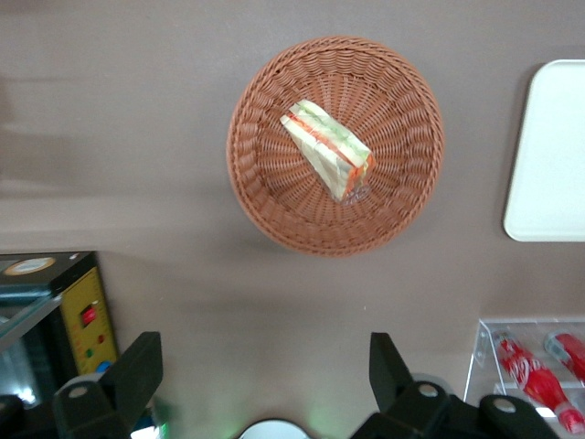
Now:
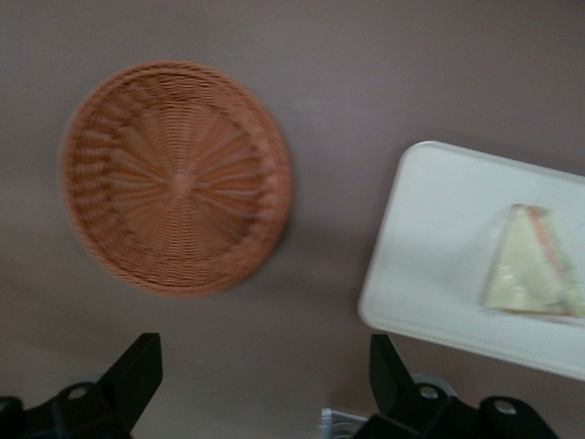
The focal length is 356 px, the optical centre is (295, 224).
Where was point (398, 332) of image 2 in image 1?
[538, 240]
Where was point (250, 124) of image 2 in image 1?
[394, 82]
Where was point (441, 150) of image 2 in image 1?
[568, 64]
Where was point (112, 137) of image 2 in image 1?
[260, 126]
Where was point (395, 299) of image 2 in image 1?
[534, 211]
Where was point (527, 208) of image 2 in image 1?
out of view
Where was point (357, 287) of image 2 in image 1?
[499, 209]
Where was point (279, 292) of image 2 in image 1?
[429, 230]
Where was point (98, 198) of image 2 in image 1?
[257, 185]
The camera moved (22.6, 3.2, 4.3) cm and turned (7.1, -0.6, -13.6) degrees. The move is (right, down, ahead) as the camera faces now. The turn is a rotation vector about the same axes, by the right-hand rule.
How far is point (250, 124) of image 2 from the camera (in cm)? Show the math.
Match in image 1: (394, 82)
Lens distortion: small
Without the rotation = (394, 82) rotated by (-7.1, 0.6, 13.6) degrees = (419, 157)
Shift in x = 419 - 250 = 169 px
Pixels from centre = 419 - 295 = 124 px
Depth = (focal length * move right - pixels from centre * move ahead) / shift = (356 * 22.6 - 124 * 4.3) / 169 = (8045.6 - 533.2) / 169 = 7512.4 / 169 = 44.5 cm
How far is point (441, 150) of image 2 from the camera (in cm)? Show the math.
Match in image 1: (568, 64)
Lens distortion: small
Without the rotation = (568, 64) rotated by (-7.1, 0.6, 13.6) degrees = (588, 179)
Shift in x = 588 - 441 = 147 px
Pixels from centre = 588 - 295 = 293 px
Depth = (focal length * move right - pixels from centre * move ahead) / shift = (356 * 22.6 - 293 * 4.3) / 147 = (8045.6 - 1259.9) / 147 = 6785.7 / 147 = 46.2 cm
